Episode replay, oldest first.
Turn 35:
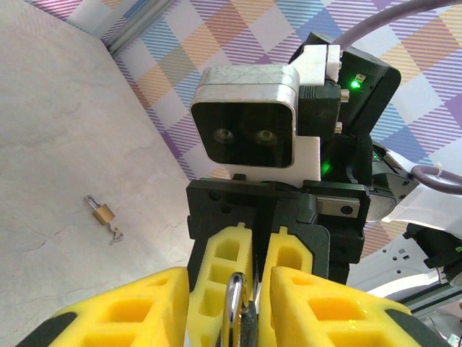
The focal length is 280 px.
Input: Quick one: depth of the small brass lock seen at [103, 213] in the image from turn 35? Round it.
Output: 40 centimeters
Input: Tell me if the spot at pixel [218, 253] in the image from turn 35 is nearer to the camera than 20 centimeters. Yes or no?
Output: yes
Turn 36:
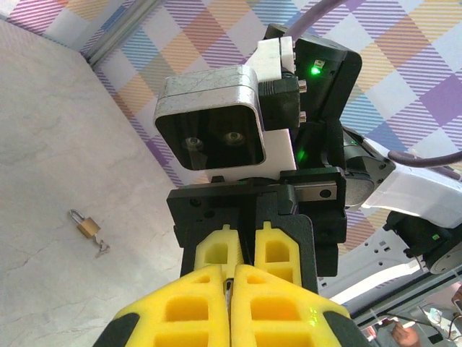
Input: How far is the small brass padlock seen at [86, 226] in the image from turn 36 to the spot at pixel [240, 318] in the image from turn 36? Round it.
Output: 39 centimeters
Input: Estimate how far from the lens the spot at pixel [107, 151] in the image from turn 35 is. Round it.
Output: 51 centimeters
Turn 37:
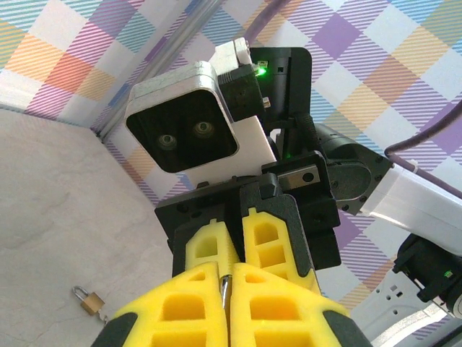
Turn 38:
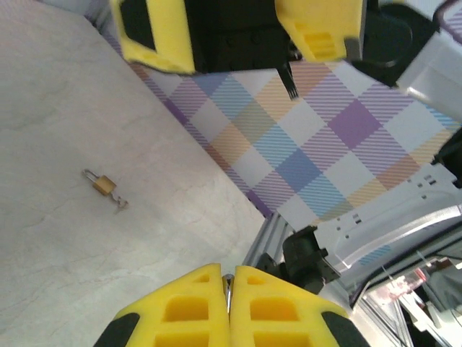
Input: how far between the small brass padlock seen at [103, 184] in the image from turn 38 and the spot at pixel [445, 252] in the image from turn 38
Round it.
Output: 71 centimeters
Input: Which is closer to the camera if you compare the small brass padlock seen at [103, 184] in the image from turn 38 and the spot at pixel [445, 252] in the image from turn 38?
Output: the small brass padlock seen at [103, 184] in the image from turn 38
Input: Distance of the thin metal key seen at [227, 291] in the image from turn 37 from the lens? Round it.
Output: 7 centimeters
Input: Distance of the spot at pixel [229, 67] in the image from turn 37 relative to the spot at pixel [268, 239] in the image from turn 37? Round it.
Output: 8 centimeters
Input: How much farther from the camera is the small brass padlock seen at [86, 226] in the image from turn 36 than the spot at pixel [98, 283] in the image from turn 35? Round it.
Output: 6 centimeters
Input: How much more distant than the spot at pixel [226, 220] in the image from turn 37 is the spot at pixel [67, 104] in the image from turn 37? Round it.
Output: 60 centimeters
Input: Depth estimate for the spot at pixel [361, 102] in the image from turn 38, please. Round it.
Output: 66 centimeters
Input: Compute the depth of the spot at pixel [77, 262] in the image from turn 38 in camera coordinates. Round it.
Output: 31 centimeters
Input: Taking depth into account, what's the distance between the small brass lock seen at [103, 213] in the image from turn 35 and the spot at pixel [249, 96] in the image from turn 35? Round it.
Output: 36 centimeters
